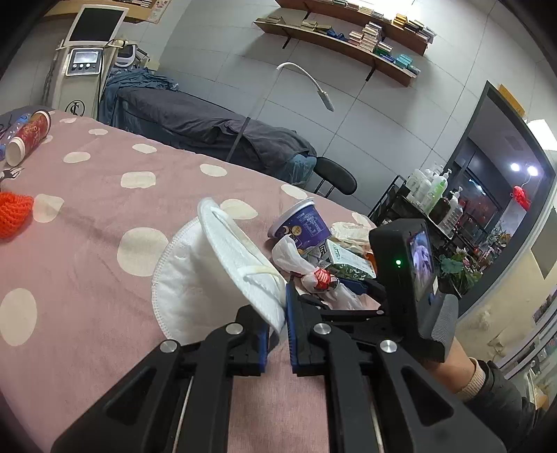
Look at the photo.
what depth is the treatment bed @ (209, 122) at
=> Roughly 818 millimetres
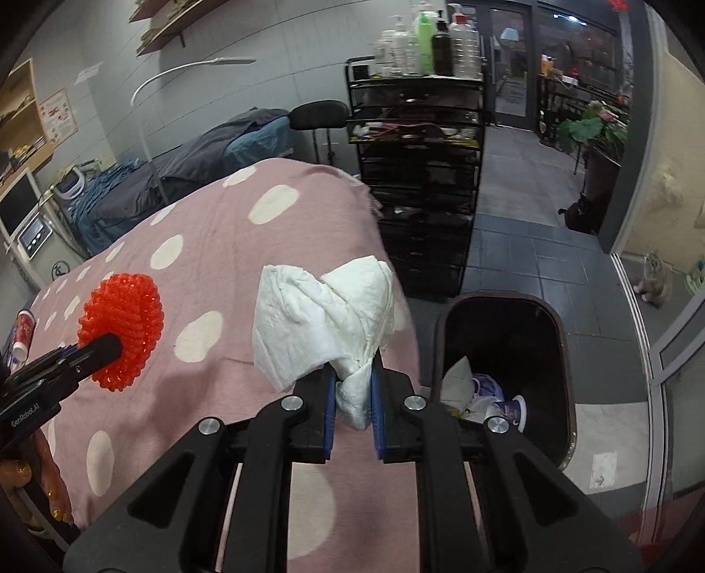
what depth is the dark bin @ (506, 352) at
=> Roughly 486 millimetres
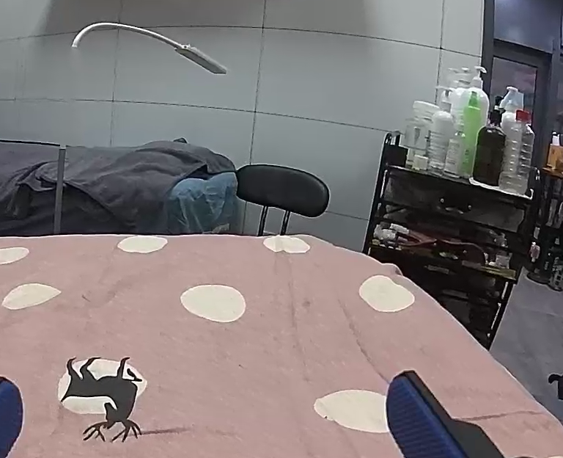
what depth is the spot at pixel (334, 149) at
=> Roughly 1453 millimetres
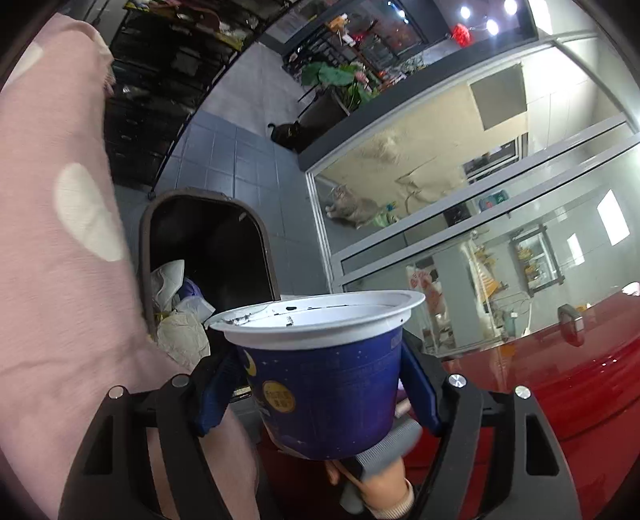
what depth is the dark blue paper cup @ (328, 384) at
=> Roughly 77 millimetres
